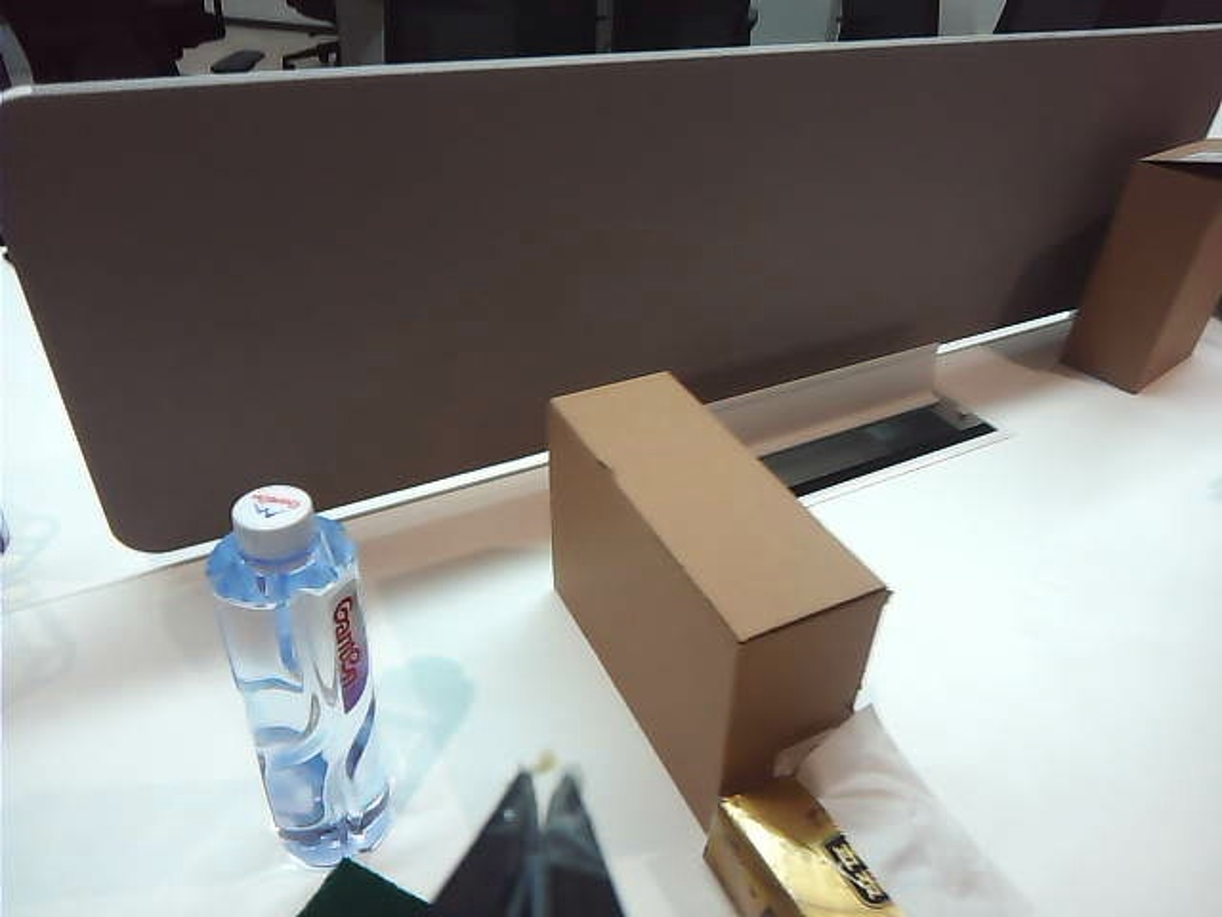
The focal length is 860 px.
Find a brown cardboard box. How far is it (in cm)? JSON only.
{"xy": [728, 616], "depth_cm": 41.8}
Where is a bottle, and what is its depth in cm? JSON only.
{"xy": [281, 572], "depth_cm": 37.5}
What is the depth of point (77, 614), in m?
0.625
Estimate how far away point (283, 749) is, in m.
0.427
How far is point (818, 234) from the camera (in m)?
0.795
